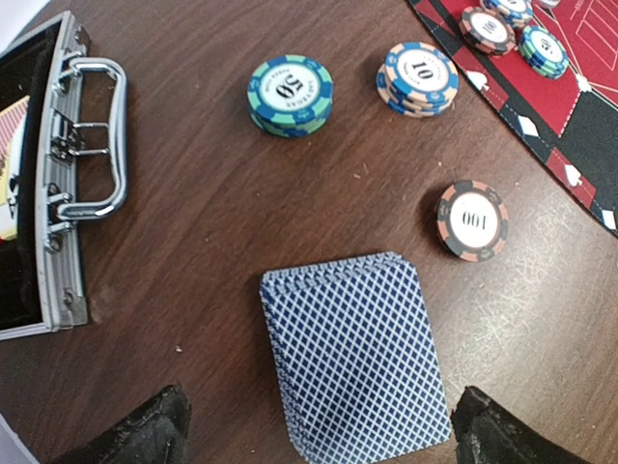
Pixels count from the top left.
> Range to the spot at pixel x=359, y=85? Use centimeters. Round it.
16 cm.
> How far does the camera sit from the spot at pixel x=437, y=301? Use centimeters. Round it.
15 cm.
> i need the depth for the spot at pixel x=247, y=164
Use centimeters. Round it.
16 cm.
